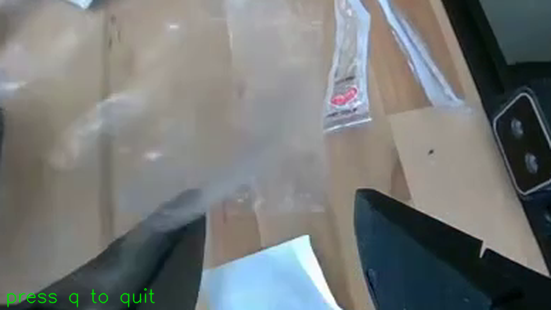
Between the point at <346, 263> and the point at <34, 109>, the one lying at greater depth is the point at <34, 109>.
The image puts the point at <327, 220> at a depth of 10 inches.
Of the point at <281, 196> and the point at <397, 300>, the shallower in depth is the point at <397, 300>.
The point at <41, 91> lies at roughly 13 inches from the camera.
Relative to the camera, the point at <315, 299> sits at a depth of 10 inches.
